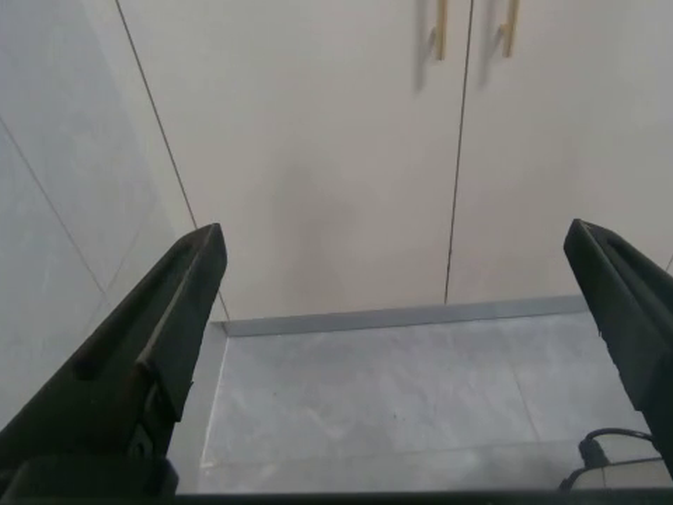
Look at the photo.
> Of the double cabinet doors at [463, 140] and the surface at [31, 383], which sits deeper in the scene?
the double cabinet doors at [463, 140]
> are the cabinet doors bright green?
no, they're off-white
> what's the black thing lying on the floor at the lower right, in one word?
cable
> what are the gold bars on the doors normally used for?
they're handles for pulling the doors open.
